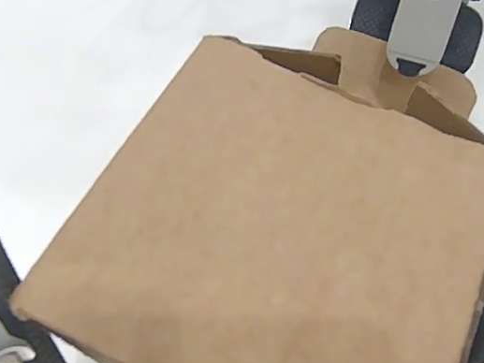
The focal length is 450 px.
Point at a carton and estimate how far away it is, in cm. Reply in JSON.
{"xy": [278, 258], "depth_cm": 8.4}
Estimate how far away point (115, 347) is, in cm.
8.0
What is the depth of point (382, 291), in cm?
8.8
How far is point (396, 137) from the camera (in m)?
0.096
